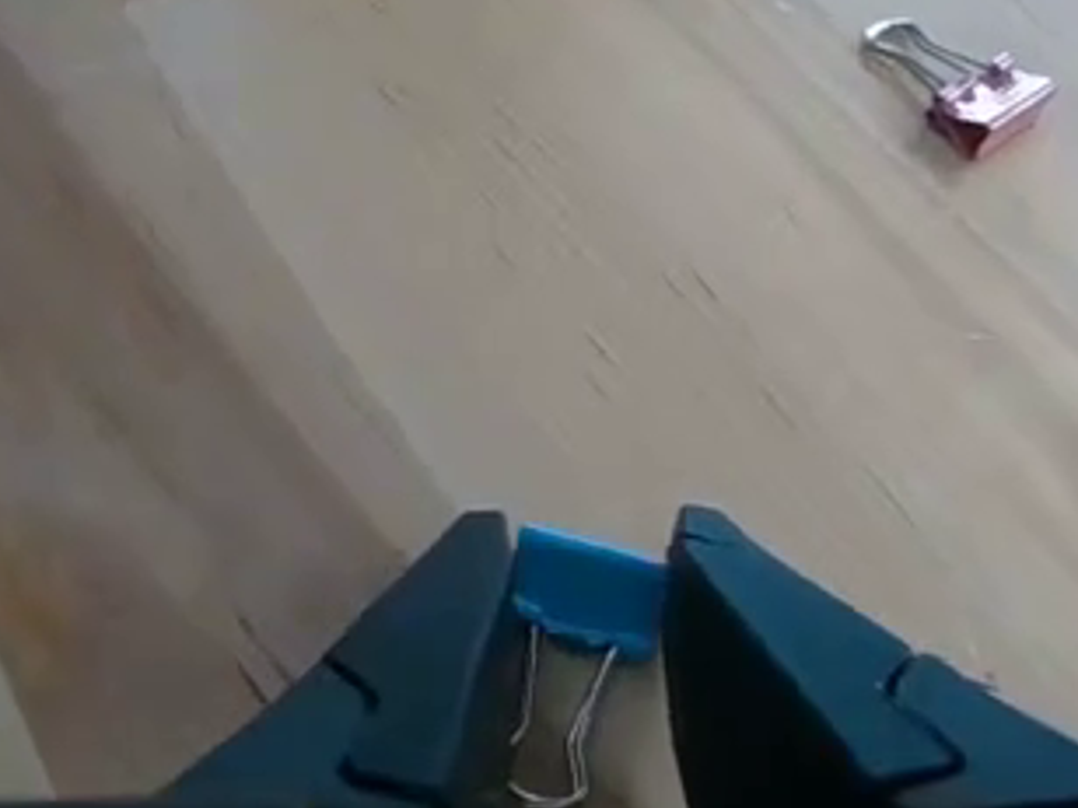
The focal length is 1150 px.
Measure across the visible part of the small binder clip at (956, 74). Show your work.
Real size ≈ 2.2 cm
Edges: (892, 19), (1022, 130)
Size in the image = √((1022 - 892)² + (130 - 19)²) = 171 px
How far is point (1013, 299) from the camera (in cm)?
12.1
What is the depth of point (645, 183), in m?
0.122
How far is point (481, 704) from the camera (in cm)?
7.4
